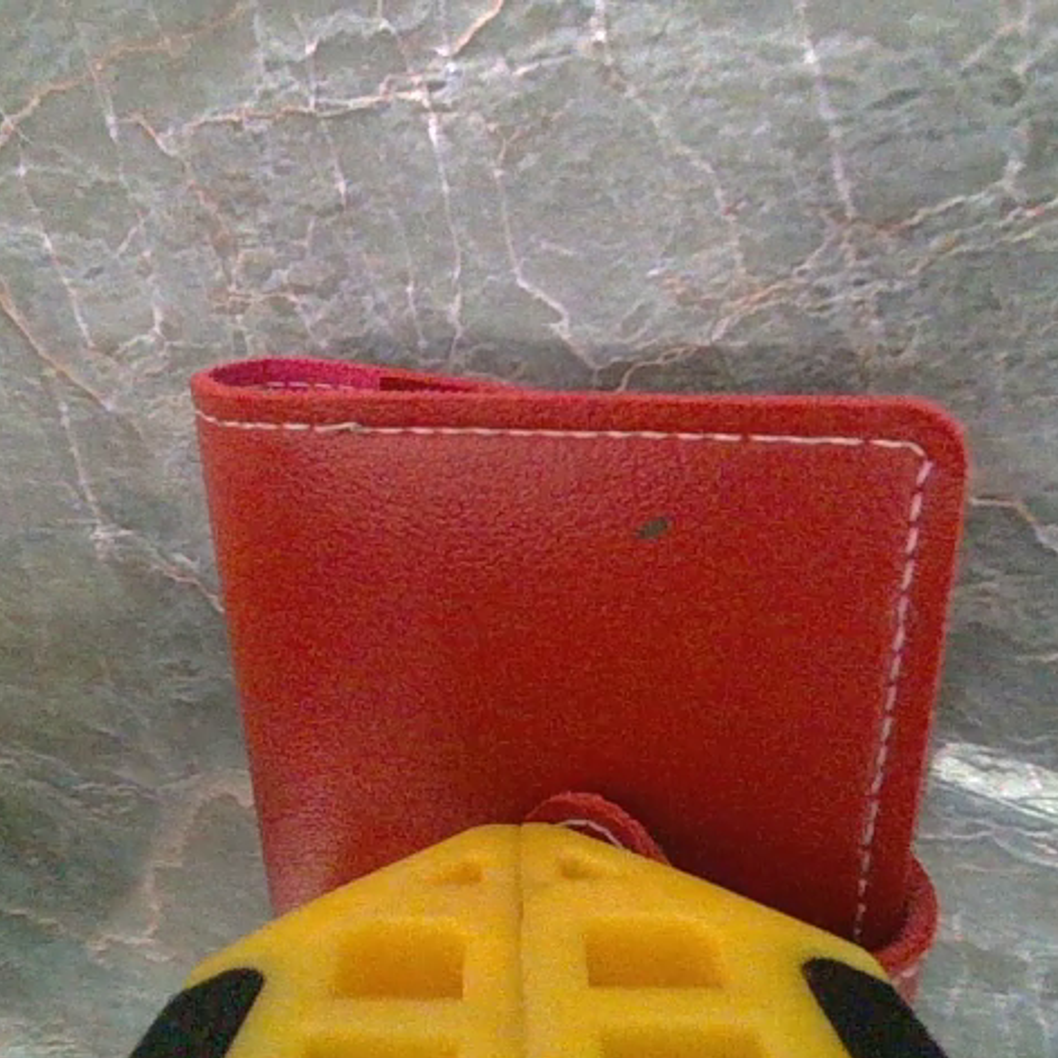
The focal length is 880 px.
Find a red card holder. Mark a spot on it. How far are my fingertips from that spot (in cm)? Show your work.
Where the fingertips would meet: at (526, 862), depth ≈ 9.3 cm
Red card holder: at (506, 596), depth ≈ 8.4 cm
Forward = object depth − fingertip depth = 8.4 − 9.3 = -0.9 cm
Right of the fingertips ≈ -0.2 cm
Down from the fingertips ≈ -2.9 cm
Straight-line distance = √(forward² + right² + down²) = √((-0.9)² + (-0.2)² + (-2.9)²) = 3.0 cm
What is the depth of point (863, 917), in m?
0.084
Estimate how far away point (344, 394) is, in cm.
8.2
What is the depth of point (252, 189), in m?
0.098
